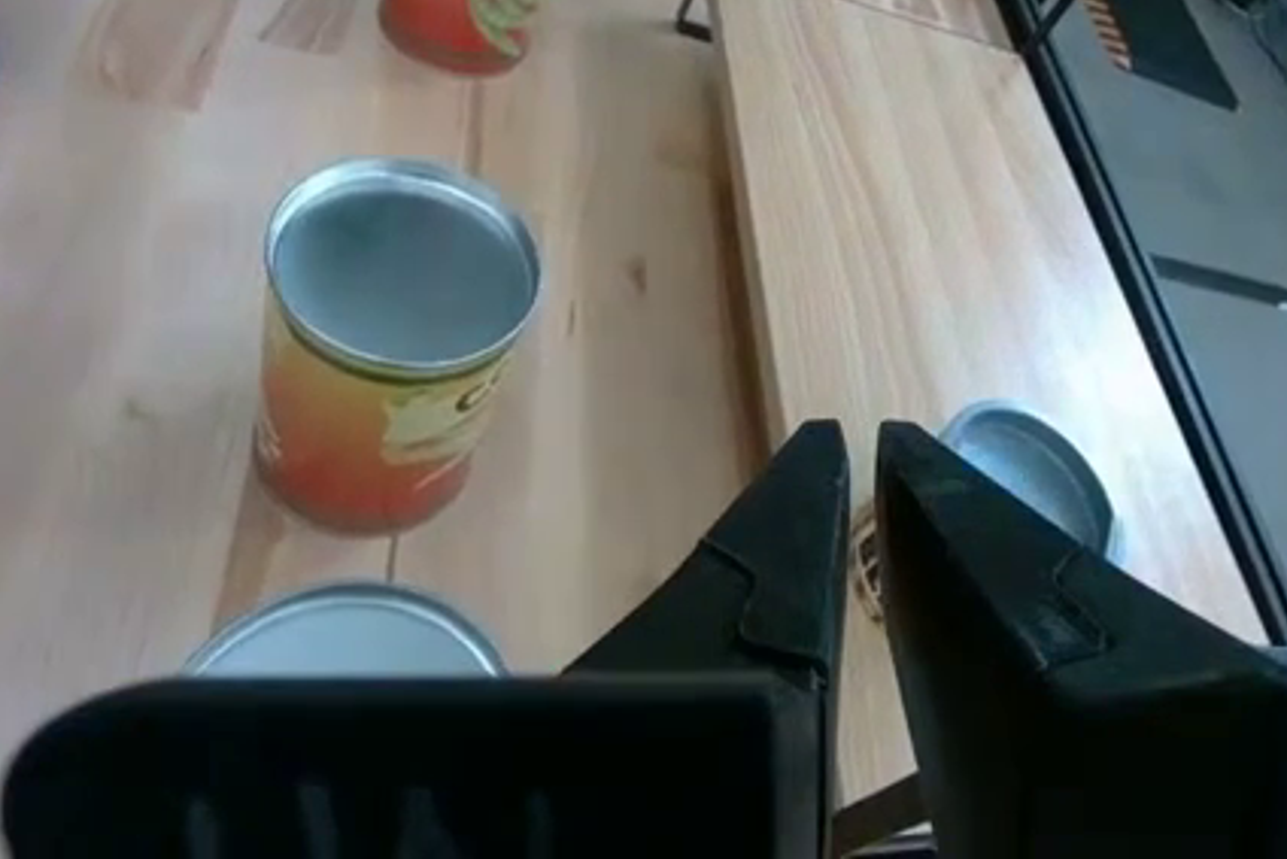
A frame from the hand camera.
### Determine whether the can @ column 405, row 277 is narrower than 20 centimetres.
(a) Yes
(b) No
a

